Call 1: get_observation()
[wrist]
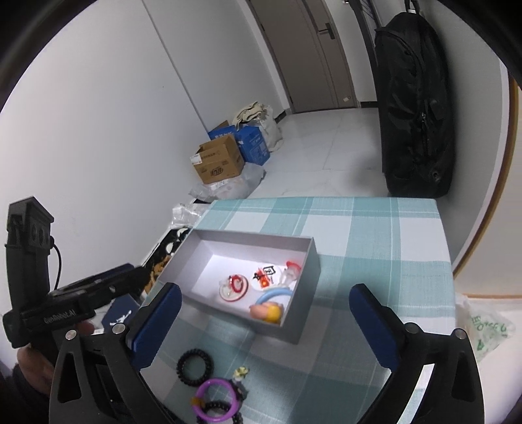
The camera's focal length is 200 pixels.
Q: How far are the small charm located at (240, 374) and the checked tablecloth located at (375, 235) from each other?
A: Approx. 9.2 inches.
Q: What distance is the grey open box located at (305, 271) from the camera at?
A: Approx. 7.1 inches.
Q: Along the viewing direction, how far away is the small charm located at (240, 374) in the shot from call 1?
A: Approx. 6.5 inches.
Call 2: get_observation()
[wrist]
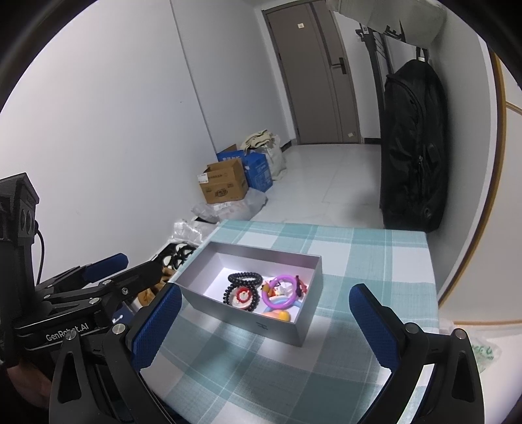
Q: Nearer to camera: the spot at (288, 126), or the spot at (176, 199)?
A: The spot at (176, 199).
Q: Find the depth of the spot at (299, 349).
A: Approx. 7.9 inches.
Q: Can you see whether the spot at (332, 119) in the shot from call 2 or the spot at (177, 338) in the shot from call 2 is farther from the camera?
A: The spot at (332, 119) in the shot from call 2.
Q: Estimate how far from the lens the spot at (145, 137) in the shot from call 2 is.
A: Approx. 34.9 inches.
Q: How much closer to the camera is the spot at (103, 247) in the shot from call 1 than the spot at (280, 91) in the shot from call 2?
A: 51.9 inches.
